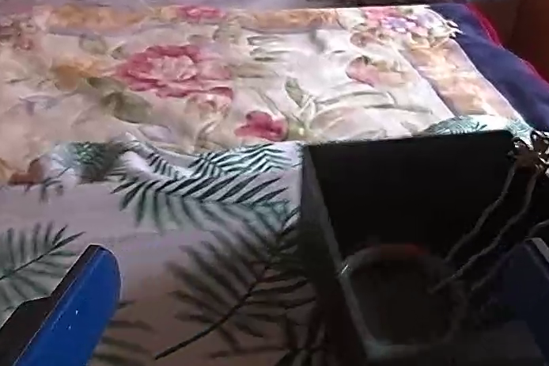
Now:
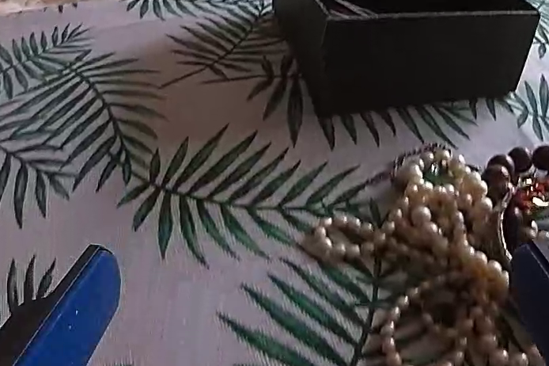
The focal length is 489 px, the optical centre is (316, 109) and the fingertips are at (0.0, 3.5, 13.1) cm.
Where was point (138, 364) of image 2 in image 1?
out of view
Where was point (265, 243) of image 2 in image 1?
out of view
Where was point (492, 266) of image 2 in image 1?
out of view
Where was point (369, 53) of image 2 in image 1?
out of view
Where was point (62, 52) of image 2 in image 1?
[43, 273]
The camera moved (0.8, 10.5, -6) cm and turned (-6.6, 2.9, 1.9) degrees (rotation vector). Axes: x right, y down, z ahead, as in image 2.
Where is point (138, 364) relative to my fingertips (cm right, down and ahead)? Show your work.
Match in image 1: out of view, so can't triangulate
Depth by eye ≈ 13.9 cm
Right of the camera ≈ -5.9 cm
Down from the camera ≈ 8.5 cm
From the fingertips = (right, down, depth) - fingertips = (-5.9, 8.5, 13.9) - (0.0, 3.5, 13.1) = (-5.9, 5.0, 0.8) cm
Would closing now pinch that exact spot? no
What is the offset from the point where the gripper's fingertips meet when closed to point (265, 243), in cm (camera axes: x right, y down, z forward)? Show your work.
Match in image 1: out of view, so can't triangulate
Depth by eye ≈ 18.6 cm
Right of the camera = (x - centre x) · depth / focal length = (265 - 316) · 18.6 / 489 = -1.9 cm
Down from the camera = (y - centre y) · depth / focal length = (243 - 109) · 18.6 / 489 = 5.1 cm
From the fingertips = (right, down, depth) - fingertips = (-1.9, 5.1, 18.6) - (0.0, 3.5, 13.1) = (-1.9, 1.6, 5.5) cm
Would closing now pinch that exact spot? no
